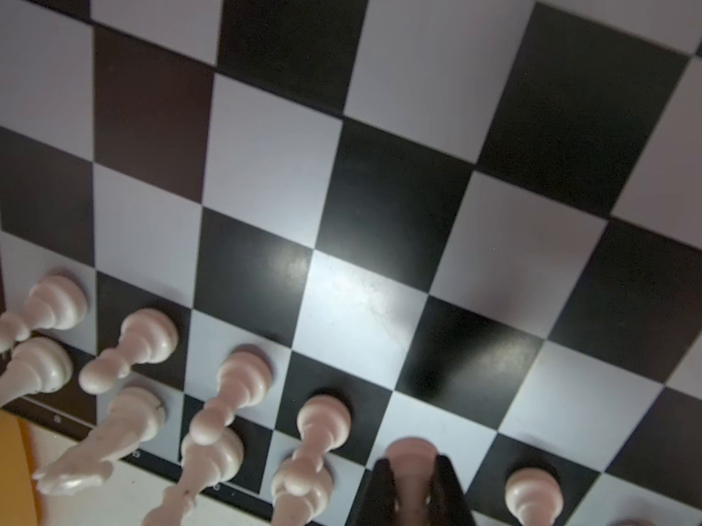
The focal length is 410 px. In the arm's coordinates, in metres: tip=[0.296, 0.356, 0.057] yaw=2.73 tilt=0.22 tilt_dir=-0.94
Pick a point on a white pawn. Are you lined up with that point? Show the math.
White pawn: at (410, 455)
Going straight down, the gripper lands at: (420, 401)
Error right in the picture: about 0.002 m
Error up in the picture: about 0.005 m, ignoring height (the point only appears below the landing spot because of the viewpoint)
Picture right, in the arm's axes = (cos(yaw), sin(yaw)) = (cos(2.73), sin(2.73)) = (-0.916, 0.400)
Picture up, in the arm's axes = (-sin(yaw), cos(yaw)) = (-0.400, -0.916)
Move = error right * picture right + error up * picture up = 0.002 * (-0.916, 0.400) + 0.005 * (-0.400, -0.916) = (-0.004, -0.004) m
Goal = tip + move = (0.296, 0.356) + (-0.004, -0.004) = (0.292, 0.352) m
Length of the move = sqrt((-0.004)^2 + (-0.004)^2) = 0.006 m
Lined up (within 0.02 m)? 0.006 < 0.02, so yes
